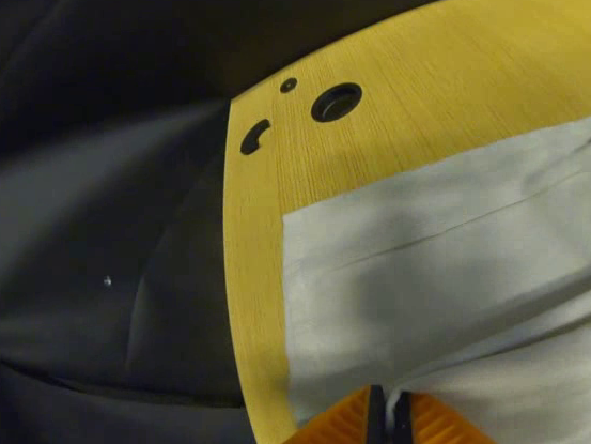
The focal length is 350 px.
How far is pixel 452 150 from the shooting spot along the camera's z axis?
223mm

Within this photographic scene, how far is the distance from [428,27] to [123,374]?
688 millimetres

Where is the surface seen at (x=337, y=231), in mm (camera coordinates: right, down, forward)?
(30, 8, 244)

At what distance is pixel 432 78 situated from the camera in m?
0.269

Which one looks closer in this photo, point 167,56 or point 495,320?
point 495,320

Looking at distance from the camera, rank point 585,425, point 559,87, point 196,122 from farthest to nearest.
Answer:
1. point 196,122
2. point 559,87
3. point 585,425

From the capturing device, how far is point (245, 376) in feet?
0.780

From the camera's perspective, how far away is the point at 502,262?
0.165 m

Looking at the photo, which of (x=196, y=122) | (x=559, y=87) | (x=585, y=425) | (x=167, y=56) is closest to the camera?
(x=585, y=425)

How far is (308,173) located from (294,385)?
0.638ft

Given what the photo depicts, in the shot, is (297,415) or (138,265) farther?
(138,265)

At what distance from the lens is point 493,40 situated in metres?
0.251

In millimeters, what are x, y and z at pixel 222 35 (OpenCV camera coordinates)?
(-101, -240, 340)

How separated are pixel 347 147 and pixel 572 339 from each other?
0.775 ft

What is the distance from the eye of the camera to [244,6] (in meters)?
0.301

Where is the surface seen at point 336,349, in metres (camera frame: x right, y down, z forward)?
(0.022, 0.092, 0.204)

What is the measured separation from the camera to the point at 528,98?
7.98 inches

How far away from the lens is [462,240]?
0.614ft

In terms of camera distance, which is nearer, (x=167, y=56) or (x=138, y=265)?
(x=167, y=56)

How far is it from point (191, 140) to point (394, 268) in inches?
14.79

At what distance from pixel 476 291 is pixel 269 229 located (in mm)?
179

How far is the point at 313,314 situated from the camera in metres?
0.226

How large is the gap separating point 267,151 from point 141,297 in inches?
12.92
